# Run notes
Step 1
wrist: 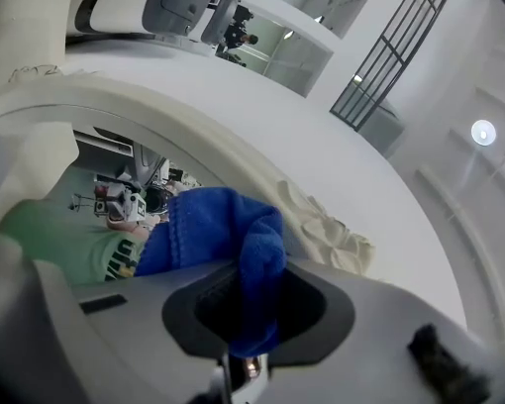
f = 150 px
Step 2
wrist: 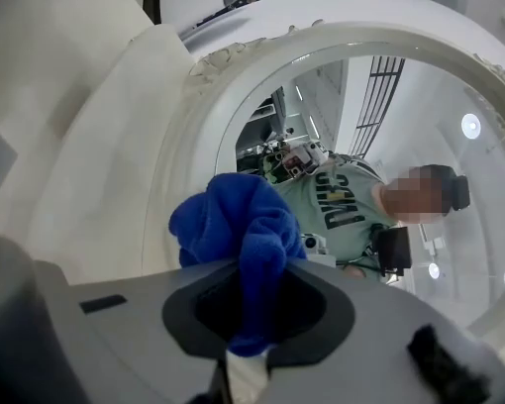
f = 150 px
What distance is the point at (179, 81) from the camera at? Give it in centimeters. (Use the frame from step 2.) around 24.0 cm
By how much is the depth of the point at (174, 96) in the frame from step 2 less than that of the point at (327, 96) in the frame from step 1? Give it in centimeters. 153.9 cm
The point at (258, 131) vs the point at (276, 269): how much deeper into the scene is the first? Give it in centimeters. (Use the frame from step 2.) around 78.3 cm
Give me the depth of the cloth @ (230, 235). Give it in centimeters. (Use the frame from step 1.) around 11.3 cm
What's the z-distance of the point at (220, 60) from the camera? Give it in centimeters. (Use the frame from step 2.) around 20.2 cm
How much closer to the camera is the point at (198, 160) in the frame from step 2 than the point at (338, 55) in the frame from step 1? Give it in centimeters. 110.6 cm
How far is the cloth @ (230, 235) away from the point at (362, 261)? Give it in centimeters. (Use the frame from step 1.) around 11.2 cm
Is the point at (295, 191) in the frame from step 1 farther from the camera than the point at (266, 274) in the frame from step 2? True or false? true
